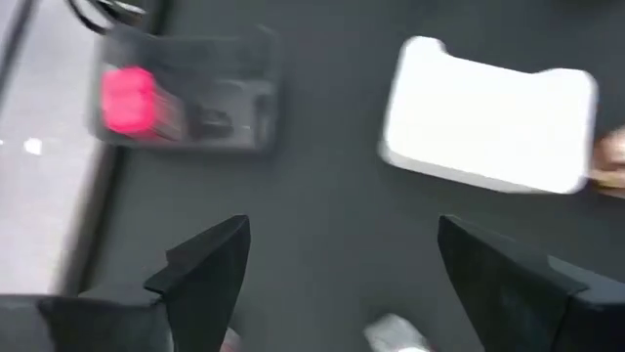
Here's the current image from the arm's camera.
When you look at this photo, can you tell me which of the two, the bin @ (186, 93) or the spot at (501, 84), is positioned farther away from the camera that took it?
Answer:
the bin @ (186, 93)
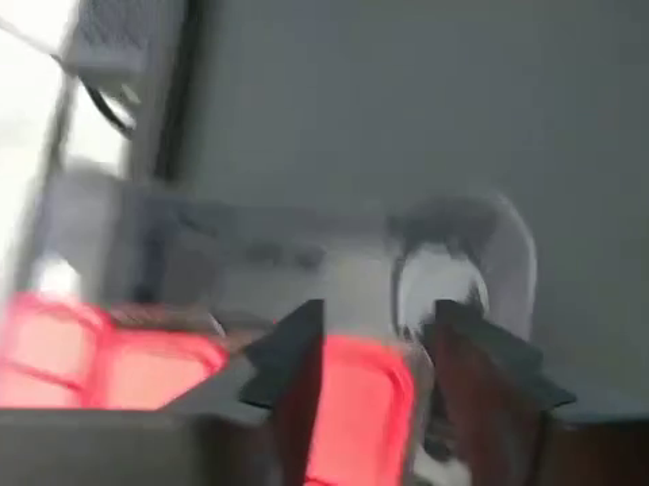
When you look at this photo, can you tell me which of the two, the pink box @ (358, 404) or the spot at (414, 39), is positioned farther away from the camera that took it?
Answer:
the spot at (414, 39)
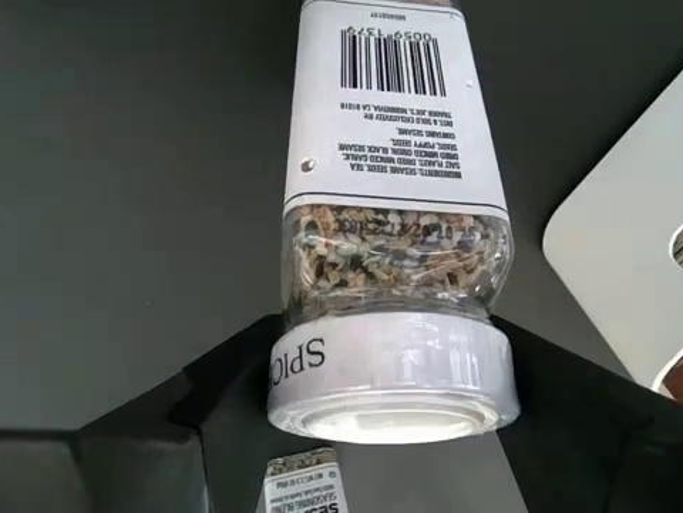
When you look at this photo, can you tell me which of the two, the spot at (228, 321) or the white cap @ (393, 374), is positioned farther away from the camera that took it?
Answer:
the spot at (228, 321)
